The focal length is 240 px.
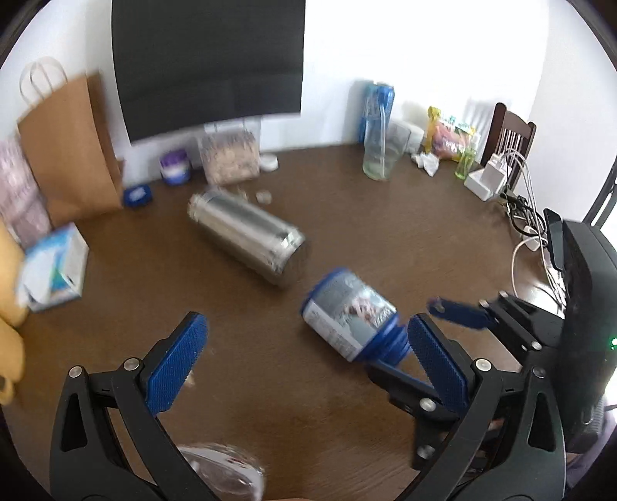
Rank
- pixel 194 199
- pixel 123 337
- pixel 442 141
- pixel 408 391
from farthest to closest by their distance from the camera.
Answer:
pixel 442 141 > pixel 194 199 > pixel 123 337 > pixel 408 391

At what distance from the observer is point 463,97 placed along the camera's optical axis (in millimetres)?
504

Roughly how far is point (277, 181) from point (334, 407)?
33.2cm

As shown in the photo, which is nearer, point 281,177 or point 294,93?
point 294,93

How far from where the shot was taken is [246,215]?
0.24 meters

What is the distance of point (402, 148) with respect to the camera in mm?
386

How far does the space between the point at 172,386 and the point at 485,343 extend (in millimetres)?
319

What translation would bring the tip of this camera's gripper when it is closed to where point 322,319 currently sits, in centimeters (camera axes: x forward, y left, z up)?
(5.1, -1.3, -2.3)

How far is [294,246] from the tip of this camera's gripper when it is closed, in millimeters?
99

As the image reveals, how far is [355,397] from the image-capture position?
0.597ft

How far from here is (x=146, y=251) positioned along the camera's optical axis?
264mm

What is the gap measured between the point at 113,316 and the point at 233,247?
173mm

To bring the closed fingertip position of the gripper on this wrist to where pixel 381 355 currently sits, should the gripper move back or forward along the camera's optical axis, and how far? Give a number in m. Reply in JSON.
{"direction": "forward", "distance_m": 0.036}

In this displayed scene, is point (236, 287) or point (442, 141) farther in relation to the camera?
point (442, 141)

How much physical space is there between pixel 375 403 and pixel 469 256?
0.27 meters

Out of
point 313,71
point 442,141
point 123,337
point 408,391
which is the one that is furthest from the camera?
point 442,141

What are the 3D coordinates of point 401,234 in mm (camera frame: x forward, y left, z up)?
(325, -137, 17)

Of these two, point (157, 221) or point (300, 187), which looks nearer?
point (157, 221)

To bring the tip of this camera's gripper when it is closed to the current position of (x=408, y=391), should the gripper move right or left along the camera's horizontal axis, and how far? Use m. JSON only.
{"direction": "right", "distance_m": 0.060}

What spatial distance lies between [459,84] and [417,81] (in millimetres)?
189

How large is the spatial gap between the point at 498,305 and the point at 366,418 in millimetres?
151

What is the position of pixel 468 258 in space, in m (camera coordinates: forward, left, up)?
(0.306, -0.250, -0.019)

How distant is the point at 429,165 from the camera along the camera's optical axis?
18.10 inches

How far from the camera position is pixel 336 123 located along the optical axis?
0.47 meters

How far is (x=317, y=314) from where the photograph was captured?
18.5 centimetres

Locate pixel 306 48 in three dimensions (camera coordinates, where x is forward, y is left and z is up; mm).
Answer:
(323, 0, 360)

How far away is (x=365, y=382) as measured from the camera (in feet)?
0.63
